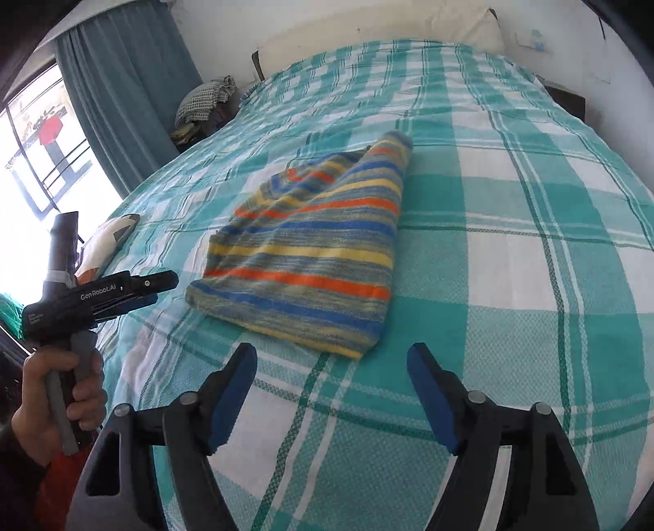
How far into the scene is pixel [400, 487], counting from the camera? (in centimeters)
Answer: The camera is 9.5 centimetres from pixel [400, 487].
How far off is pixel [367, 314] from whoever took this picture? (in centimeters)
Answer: Roughly 16.3 centimetres.
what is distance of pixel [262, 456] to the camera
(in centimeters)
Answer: Looks like 12.5 centimetres.
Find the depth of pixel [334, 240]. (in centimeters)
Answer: Around 19.4 centimetres.
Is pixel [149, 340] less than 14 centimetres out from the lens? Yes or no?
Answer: no
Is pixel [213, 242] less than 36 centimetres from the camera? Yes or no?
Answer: yes
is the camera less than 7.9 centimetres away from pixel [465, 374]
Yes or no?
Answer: no
